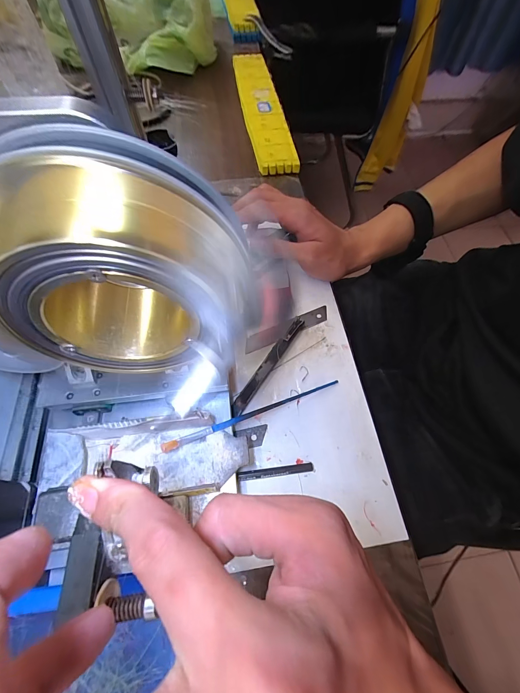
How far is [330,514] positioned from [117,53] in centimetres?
32.2

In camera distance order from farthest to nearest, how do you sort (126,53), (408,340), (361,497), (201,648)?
(126,53) → (408,340) → (361,497) → (201,648)

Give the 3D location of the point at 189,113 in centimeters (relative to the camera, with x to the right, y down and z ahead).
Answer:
(-10.9, -36.5, 51.9)

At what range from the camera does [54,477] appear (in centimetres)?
20.1

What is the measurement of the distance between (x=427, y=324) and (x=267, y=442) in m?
0.267

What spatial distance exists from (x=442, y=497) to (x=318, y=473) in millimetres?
188

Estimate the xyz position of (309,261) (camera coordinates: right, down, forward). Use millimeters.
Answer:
(52, -83, 314)

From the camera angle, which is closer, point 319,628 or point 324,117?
point 319,628

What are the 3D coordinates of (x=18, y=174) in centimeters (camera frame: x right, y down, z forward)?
(-8.0, -5.7, 11.1)

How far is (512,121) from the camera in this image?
1.462 meters

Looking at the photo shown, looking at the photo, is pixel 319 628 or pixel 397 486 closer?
pixel 319 628

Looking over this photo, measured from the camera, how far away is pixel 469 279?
1.231ft

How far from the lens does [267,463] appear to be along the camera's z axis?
248mm

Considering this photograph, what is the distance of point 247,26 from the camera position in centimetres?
60.0

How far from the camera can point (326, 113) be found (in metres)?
0.889

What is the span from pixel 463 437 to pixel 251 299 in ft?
1.089

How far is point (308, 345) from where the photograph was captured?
0.306 m

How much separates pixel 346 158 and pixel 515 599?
145.7 centimetres

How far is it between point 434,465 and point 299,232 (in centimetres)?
30.3

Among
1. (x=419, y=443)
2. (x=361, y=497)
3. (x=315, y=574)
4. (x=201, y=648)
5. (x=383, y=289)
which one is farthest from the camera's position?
(x=383, y=289)

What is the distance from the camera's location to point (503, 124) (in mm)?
1481

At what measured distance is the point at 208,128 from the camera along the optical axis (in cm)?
50.3

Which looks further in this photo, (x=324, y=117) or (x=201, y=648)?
(x=324, y=117)
